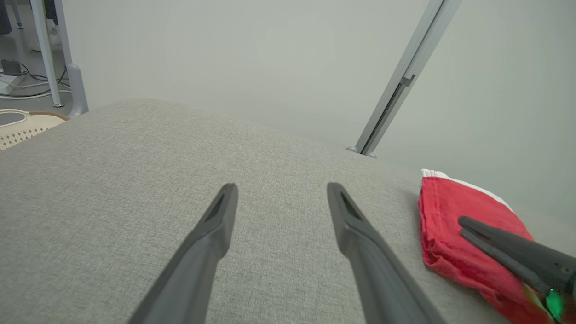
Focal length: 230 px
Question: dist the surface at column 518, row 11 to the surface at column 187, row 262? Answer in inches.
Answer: 33.9 in.

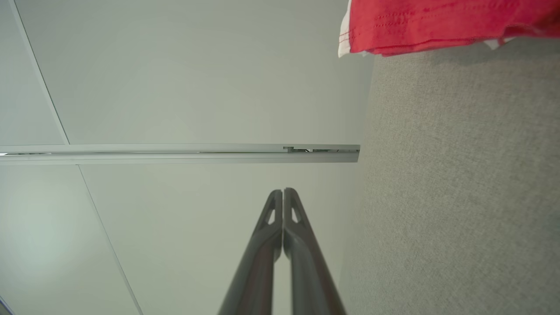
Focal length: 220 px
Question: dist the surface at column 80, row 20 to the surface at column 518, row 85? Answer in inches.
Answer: 36.2 in.

